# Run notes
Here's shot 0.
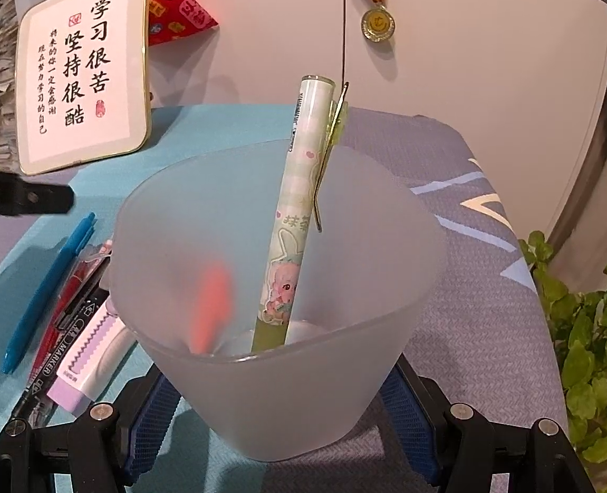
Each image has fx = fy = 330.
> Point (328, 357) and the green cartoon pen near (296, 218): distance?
approximately 3.8 centimetres
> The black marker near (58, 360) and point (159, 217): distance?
approximately 10.1 centimetres
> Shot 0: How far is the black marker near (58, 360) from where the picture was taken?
approximately 11.7 centimetres
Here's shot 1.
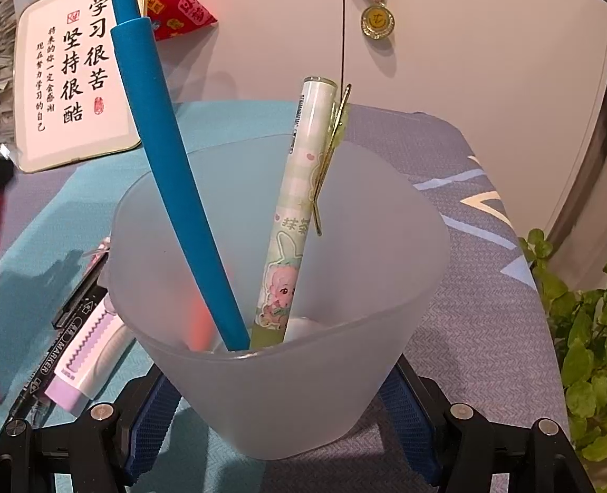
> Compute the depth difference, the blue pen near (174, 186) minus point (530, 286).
approximately -10.7 centimetres
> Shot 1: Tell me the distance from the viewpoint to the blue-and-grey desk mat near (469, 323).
approximately 15.4 centimetres
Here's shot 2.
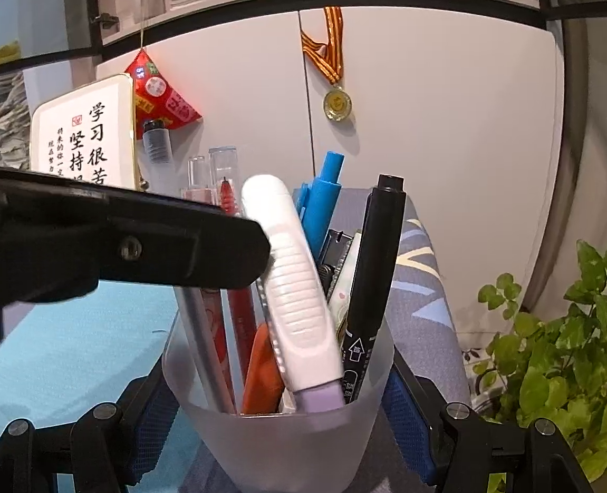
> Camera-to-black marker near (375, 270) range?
approximately 9.0 centimetres
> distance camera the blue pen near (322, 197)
approximately 10.8 centimetres
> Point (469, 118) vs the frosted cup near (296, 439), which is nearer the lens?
the frosted cup near (296, 439)
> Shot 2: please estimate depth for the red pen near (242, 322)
approximately 10.6 centimetres
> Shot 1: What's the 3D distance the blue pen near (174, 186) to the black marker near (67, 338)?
approximately 12.3 centimetres
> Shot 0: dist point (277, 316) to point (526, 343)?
approximately 14.6 centimetres
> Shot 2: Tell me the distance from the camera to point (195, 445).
approximately 14.6 centimetres
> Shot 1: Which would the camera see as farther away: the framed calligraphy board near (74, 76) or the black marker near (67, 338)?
the framed calligraphy board
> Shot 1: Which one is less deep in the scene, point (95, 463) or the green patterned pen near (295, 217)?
point (95, 463)
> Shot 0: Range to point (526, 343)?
approximately 14.4 centimetres
